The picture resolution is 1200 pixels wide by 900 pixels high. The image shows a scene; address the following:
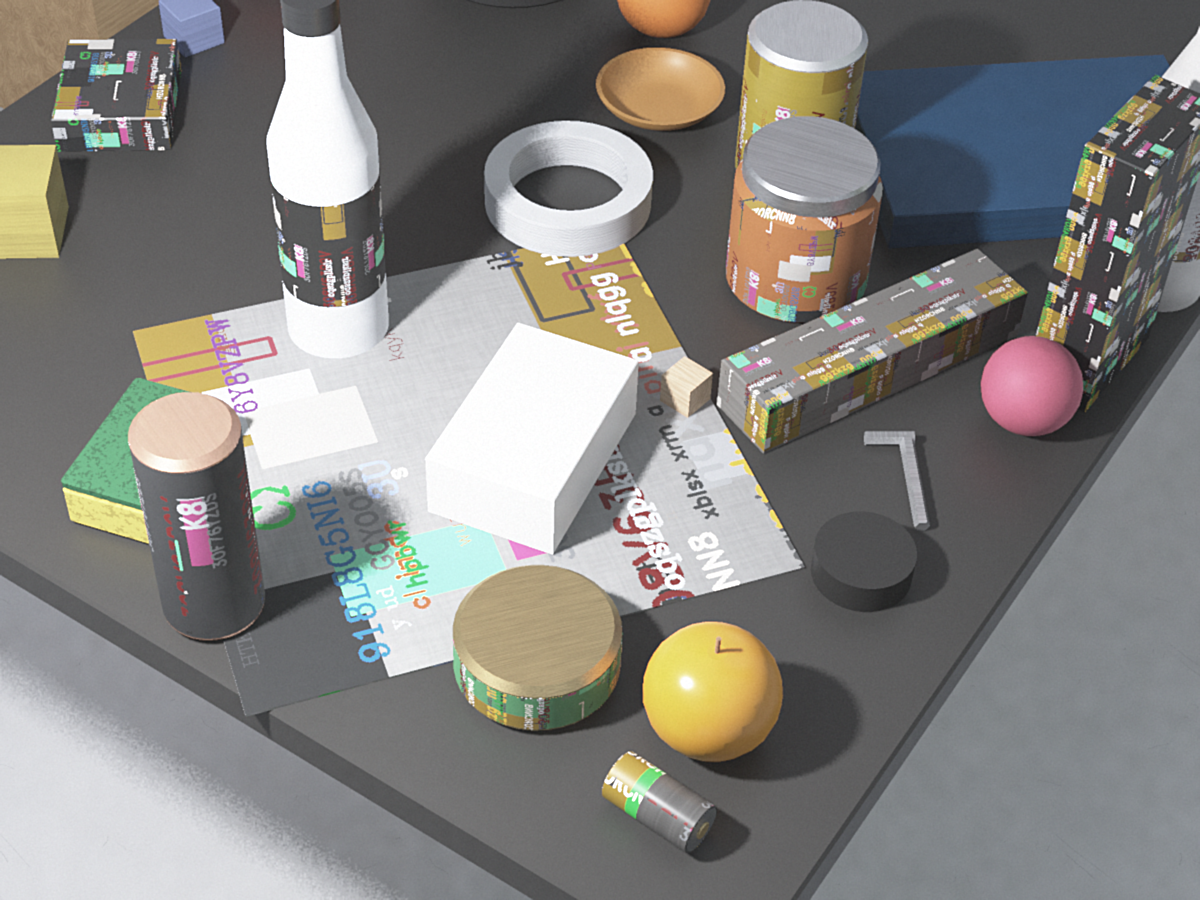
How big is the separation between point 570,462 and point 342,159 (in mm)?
205

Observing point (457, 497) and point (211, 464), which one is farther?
point (457, 497)

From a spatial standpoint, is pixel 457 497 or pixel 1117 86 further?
pixel 1117 86

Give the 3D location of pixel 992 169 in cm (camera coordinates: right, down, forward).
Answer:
(25.0, -17.9, 128.1)

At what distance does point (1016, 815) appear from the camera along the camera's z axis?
5.841ft

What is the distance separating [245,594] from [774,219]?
14.80 inches

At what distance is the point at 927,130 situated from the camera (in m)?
1.307

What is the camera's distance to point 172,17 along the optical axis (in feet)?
4.494

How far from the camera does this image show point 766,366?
1.134 meters

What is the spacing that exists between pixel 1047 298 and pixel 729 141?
0.944ft

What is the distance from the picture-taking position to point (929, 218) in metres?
1.251

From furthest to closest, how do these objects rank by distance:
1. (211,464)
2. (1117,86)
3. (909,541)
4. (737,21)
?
(737,21), (1117,86), (909,541), (211,464)

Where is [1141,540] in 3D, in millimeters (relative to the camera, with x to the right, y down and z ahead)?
(542, 91, 2010)

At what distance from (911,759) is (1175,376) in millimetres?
612

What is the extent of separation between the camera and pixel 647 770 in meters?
0.957

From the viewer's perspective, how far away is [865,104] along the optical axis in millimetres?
1324

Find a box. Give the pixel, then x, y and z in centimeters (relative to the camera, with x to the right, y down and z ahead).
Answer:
[988, 143], at (25.1, -19.8, 129.9)

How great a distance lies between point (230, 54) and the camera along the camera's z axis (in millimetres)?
1388
